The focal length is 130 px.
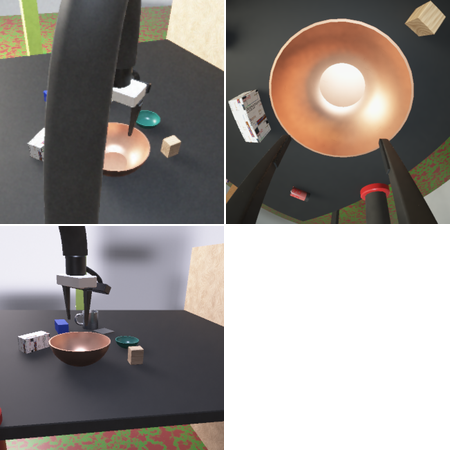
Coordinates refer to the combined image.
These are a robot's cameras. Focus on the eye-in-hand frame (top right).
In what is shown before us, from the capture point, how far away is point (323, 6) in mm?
154

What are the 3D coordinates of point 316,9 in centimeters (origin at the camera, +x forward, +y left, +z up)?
(15.7, 3.6, 15.8)

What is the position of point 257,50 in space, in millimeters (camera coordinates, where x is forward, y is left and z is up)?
(192, 151, 112)

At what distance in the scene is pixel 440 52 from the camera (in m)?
0.16

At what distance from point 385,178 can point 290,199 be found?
39.1cm

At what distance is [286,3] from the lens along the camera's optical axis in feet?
0.50

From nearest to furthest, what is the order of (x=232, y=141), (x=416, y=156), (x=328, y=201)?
(x=416, y=156), (x=232, y=141), (x=328, y=201)

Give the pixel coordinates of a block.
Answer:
(425, 19)

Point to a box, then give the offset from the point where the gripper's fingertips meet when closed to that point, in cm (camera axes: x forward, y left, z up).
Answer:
(250,116), offset (10.0, 15.9, 1.4)

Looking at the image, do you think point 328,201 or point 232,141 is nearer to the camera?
point 232,141

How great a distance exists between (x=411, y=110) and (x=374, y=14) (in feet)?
0.58

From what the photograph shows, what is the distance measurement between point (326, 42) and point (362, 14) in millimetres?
74

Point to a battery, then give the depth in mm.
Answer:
(300, 194), 348 mm

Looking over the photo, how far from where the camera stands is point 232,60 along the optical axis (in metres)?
0.20

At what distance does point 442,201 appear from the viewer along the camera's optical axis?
50.79 inches

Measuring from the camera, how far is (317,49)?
16.4 centimetres

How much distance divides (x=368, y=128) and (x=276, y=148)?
148mm

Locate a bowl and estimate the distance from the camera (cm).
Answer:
[341,87], 20.7 cm

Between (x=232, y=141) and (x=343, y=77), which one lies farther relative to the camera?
(x=232, y=141)

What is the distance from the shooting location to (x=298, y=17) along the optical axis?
6.44 inches

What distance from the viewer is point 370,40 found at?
13.7 cm
